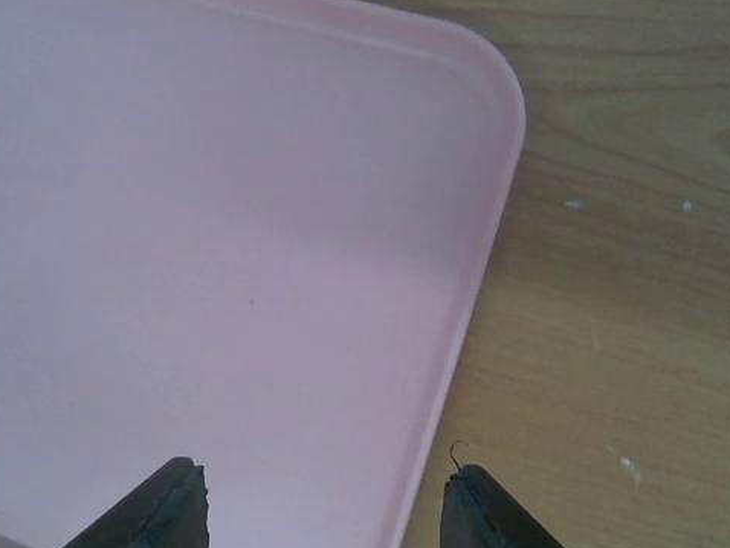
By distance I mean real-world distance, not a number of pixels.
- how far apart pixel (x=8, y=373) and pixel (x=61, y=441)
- 0.032 metres.
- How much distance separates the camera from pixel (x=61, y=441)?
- 0.196 metres.
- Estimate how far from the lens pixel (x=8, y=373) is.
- 0.200 metres.
